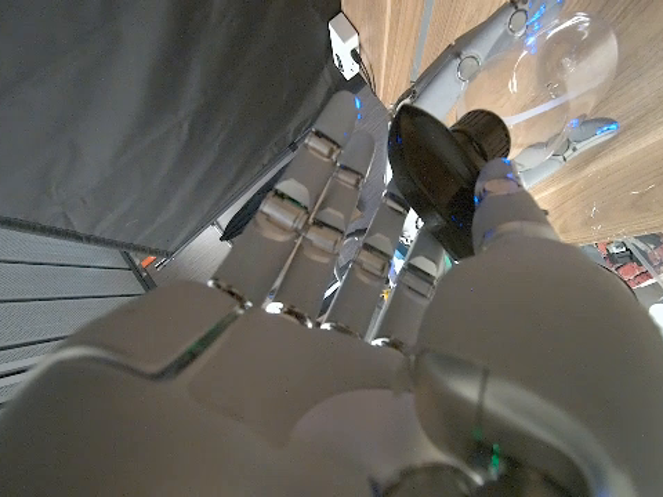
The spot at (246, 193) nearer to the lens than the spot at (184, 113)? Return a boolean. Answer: False
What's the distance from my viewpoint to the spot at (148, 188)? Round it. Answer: 81 centimetres.
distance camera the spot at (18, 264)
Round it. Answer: 140 centimetres.
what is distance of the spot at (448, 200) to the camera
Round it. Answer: 12 centimetres.
